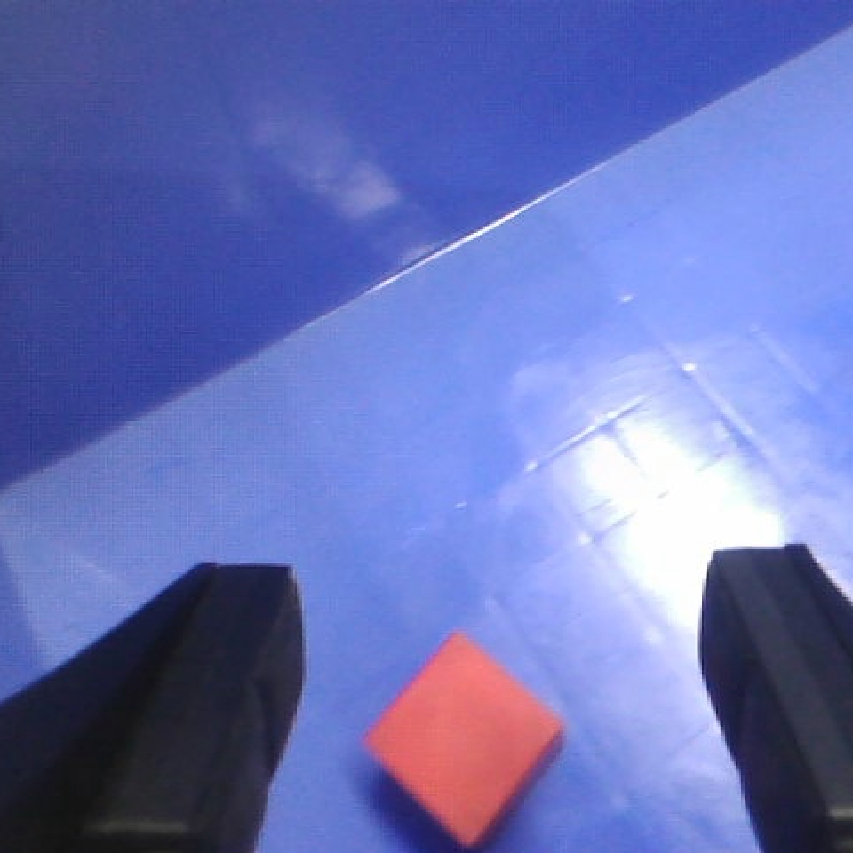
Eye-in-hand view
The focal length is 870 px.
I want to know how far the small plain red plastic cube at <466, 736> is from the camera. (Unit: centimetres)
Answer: 22.2 cm
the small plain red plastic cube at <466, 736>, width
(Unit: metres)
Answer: 0.037 m
